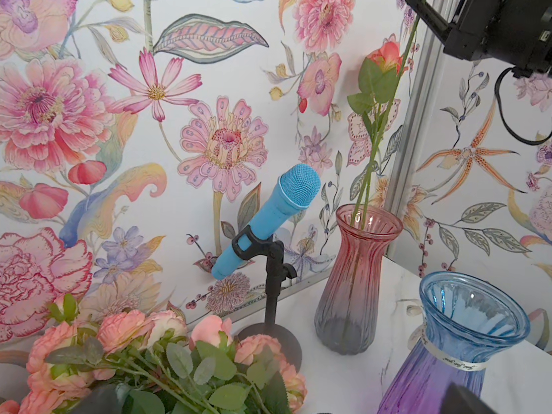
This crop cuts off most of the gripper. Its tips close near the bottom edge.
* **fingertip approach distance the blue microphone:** 296mm.
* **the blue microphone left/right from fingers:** Right by 18mm.
